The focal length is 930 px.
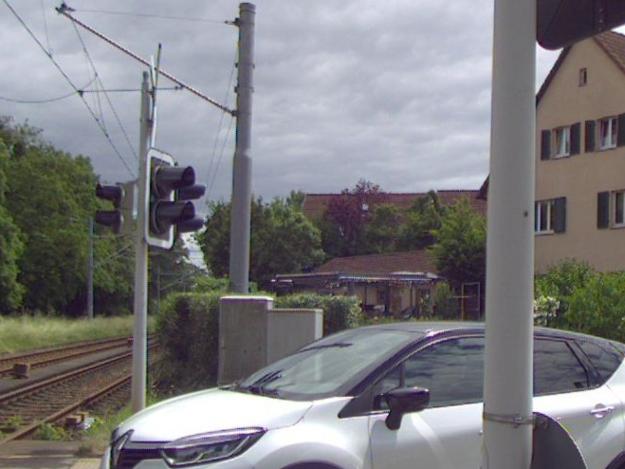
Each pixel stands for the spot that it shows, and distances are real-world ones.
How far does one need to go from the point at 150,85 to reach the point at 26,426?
3.89 m

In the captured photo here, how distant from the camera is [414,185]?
7437 centimetres

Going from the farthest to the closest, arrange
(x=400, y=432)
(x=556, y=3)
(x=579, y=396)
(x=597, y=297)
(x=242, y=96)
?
(x=597, y=297)
(x=242, y=96)
(x=579, y=396)
(x=400, y=432)
(x=556, y=3)

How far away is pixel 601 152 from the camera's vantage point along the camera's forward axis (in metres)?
34.9

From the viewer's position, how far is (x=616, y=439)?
246 inches

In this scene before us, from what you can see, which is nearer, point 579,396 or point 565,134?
point 579,396

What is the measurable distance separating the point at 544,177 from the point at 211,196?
27.7 m

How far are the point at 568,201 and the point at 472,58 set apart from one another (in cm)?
3453

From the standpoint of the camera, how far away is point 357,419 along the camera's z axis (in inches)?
207

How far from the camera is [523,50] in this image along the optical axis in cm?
267

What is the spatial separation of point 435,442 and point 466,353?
3090mm

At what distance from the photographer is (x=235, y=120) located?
59.6 feet

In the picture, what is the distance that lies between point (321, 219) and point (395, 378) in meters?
58.4

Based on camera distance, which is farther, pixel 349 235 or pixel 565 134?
pixel 349 235

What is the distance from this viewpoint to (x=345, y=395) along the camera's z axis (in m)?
5.34

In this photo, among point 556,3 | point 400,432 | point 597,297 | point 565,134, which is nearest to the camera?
point 556,3

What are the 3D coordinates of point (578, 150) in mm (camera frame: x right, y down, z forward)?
(10127, -3055, 35716)

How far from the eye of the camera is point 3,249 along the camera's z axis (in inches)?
2884

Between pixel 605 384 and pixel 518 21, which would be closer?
pixel 518 21

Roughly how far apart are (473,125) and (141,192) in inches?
305

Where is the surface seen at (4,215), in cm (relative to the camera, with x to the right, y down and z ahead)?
(-2334, -134, 7166)

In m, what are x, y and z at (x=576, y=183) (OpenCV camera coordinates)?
(10.08, -1.84, 35.69)

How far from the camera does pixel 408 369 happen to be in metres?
5.49
